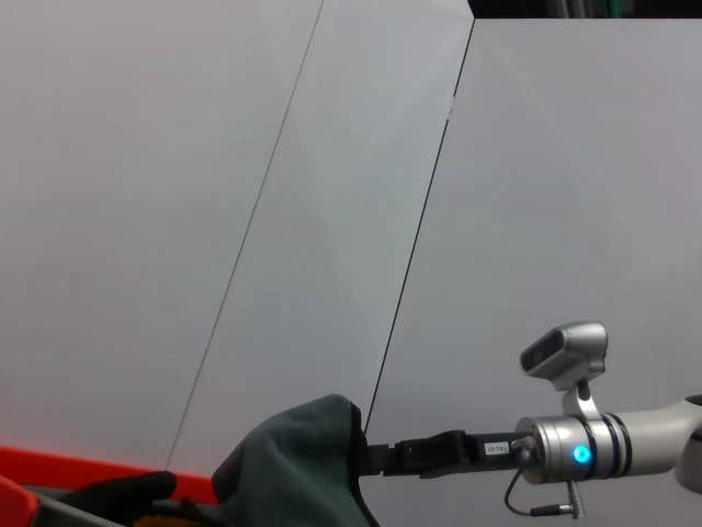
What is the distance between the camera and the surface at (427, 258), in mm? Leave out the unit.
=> 1032
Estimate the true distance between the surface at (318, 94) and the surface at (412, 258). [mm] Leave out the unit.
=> 347
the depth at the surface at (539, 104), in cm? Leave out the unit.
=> 105.4
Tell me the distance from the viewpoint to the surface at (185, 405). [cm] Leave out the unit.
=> 64.6
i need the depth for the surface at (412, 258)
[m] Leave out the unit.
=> 1.037
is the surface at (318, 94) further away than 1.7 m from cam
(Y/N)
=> N
